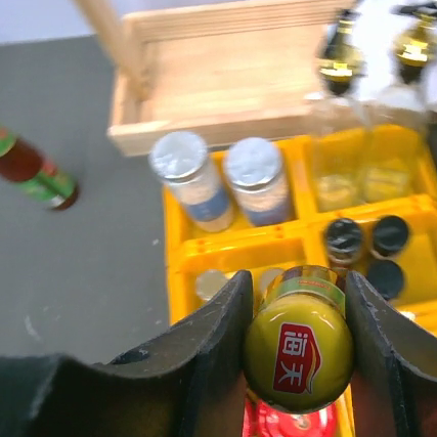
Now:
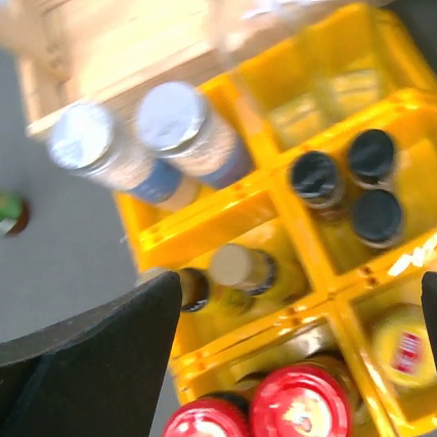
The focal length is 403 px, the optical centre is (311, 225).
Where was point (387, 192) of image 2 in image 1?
[396, 265]
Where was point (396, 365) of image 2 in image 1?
hidden
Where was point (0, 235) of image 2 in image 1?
[48, 208]
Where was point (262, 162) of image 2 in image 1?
[302, 214]
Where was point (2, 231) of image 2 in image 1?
[52, 205]
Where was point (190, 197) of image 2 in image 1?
[227, 223]
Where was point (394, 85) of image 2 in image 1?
[412, 187]
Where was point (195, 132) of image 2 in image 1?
[269, 179]
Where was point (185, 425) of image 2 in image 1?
hidden
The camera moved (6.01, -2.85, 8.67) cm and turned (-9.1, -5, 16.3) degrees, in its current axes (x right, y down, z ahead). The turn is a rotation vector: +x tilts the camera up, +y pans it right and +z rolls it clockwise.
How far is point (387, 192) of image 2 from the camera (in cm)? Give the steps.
Same point in image 1: (396, 265)
Lens distortion: small
Corrected for the turn = (396, 265) rotated by (9.1, 5, -16.3) degrees = (432, 171)
Disparity in x = 432 − 387 = 45 px
Pixels from centre = 432 − 311 = 121 px
Depth = (focal length × move right − pixels from centre × move ahead) ÷ disparity = (403 × 6.01 − 121 × 8.67) ÷ 45 = (2422.03 − 1049.07) ÷ 45 = 1372.96 ÷ 45 = 30.5 cm
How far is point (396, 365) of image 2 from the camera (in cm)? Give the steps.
Same point in image 1: hidden, so can't triangulate
Depth by eye ≈ 32.2 cm
